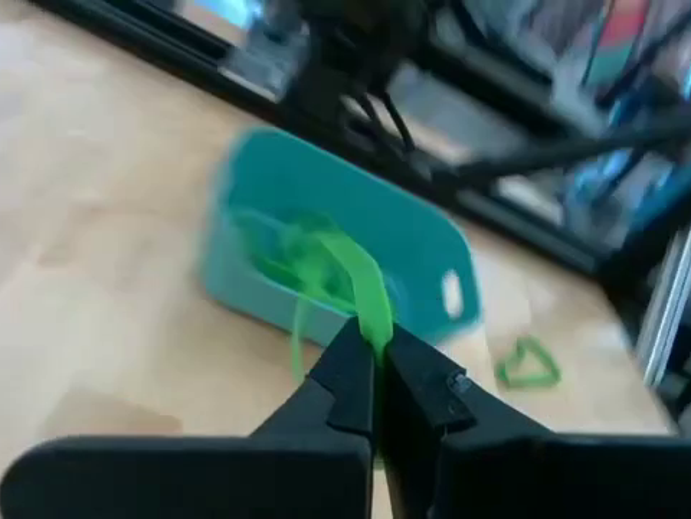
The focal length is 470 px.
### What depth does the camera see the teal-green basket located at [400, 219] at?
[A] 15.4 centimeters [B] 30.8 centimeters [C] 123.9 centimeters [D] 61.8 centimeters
[B]

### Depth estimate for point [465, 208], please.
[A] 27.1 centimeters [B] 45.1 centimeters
[B]

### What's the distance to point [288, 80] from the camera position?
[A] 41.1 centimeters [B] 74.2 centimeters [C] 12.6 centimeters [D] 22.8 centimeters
[A]

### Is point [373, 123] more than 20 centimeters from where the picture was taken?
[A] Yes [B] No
[A]

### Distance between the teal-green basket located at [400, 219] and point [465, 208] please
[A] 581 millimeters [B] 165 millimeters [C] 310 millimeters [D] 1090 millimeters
[B]

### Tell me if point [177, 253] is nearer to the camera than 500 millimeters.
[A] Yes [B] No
[A]

